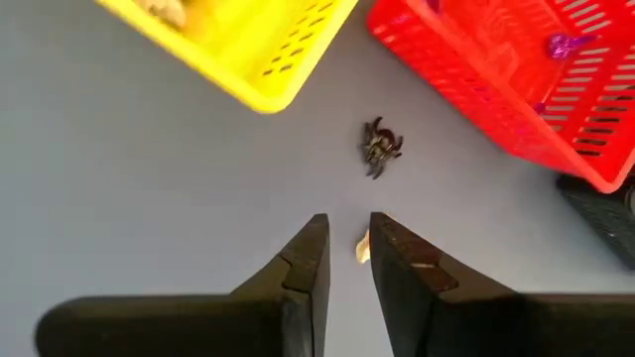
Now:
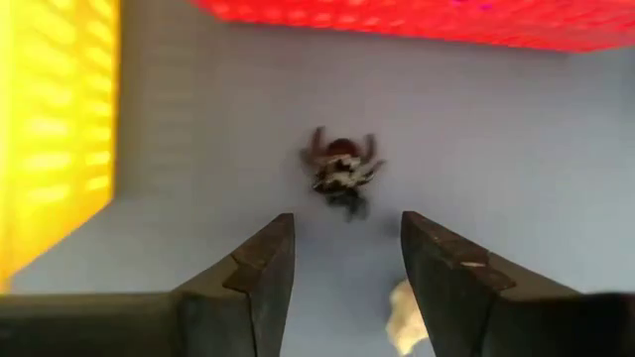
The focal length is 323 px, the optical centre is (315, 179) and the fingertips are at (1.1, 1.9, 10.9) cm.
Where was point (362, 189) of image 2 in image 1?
[386, 162]
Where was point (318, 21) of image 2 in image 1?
[426, 73]
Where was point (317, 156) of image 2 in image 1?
[373, 131]
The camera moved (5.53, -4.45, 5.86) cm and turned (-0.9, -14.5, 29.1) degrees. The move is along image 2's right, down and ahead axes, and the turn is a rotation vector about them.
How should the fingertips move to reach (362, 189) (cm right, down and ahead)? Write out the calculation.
In image 1: (386, 162)
Lens distortion: small
Corrected for the turn = (386, 162) rotated by (0.9, 14.5, -29.1) degrees = (454, 98)
Shift in x = 454 - 362 = 92 px
Pixels from centre = 454 - 315 = 139 px
Depth = (focal length × move right - pixels from centre × move ahead) / shift = (323 × 5.53 - 139 × 5.86) / 92 = (1786.19 - 814.54) / 92 = 971.65 / 92 = 10.6 cm
Right of the camera = (x - centre x) × depth / focal length = (362 - 315) × 10.6 / 323 = 1.5 cm
Down from the camera = (y - centre y) × depth / focal length = (189 - 179) × 10.6 / 323 = 0.3 cm
From the fingertips = (right, down, depth) - fingertips = (1.5, 0.3, 10.6) - (1.1, 1.9, 10.9) = (0.4, -1.6, -0.3) cm
Between the fingers? maybe
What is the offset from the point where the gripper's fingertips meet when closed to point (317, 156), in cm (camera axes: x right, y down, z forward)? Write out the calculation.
In image 1: (373, 131)
Lens distortion: small
Corrected for the turn = (373, 131) rotated by (0.9, 14.5, -29.1) degrees = (424, 77)
Shift in x = 424 - 317 = 107 px
Pixels from centre = 424 - 315 = 109 px
Depth = (focal length × move right - pixels from centre × move ahead) / shift = (323 × 5.53 - 109 × 5.86) / 107 = (1786.19 - 638.74) / 107 = 1147.45 / 107 = 10.7 cm
Right of the camera = (x - centre x) × depth / focal length = (317 - 315) × 10.7 / 323 = 0.1 cm
Down from the camera = (y - centre y) × depth / focal length = (156 - 179) × 10.7 / 323 = -0.8 cm
From the fingertips = (right, down, depth) - fingertips = (0.1, -0.8, 10.7) - (1.1, 1.9, 10.9) = (-1.0, -2.7, -0.2) cm
Between the fingers? no
